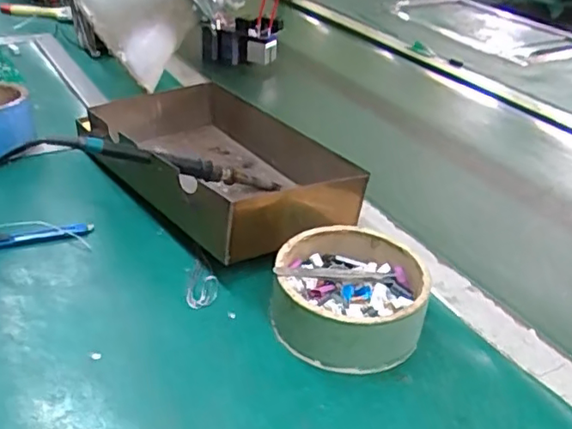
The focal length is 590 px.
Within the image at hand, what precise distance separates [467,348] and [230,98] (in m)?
0.404

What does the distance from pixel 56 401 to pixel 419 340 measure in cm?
27.3

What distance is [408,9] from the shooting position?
1.611 m

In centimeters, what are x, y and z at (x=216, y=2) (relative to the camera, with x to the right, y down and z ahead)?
(-9.2, -28.2, 78.6)

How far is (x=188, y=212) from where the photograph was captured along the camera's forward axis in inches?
24.14

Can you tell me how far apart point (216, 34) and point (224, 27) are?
0.025 meters

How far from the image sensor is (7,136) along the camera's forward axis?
708 millimetres

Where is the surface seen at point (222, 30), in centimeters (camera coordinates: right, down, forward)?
(-10.7, -31.3, 100.8)

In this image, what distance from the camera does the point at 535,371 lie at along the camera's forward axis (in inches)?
17.70

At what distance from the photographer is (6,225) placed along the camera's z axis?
561 millimetres

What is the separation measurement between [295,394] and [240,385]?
4.1 cm

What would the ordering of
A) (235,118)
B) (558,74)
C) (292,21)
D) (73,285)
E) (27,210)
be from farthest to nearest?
(292,21)
(558,74)
(235,118)
(27,210)
(73,285)

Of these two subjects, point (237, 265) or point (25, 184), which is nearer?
point (237, 265)

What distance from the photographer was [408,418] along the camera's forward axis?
1.358ft

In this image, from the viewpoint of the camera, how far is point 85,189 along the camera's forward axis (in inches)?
24.80

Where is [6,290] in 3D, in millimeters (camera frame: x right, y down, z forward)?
(-235, 64, 499)

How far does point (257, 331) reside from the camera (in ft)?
1.549

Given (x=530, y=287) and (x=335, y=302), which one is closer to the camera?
(x=335, y=302)

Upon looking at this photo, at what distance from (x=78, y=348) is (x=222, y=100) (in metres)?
0.370

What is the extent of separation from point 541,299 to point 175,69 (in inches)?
28.23

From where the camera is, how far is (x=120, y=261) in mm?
539

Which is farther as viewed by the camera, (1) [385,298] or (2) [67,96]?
(2) [67,96]

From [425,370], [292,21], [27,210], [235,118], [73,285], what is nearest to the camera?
[425,370]
